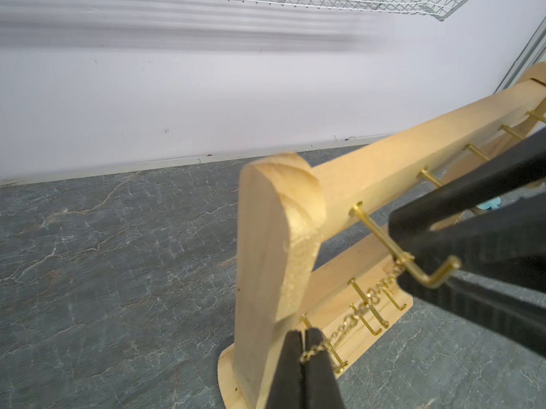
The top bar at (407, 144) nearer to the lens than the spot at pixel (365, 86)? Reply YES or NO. YES
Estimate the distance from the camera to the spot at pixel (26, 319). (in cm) 31.1
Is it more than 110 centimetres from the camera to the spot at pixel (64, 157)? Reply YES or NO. NO
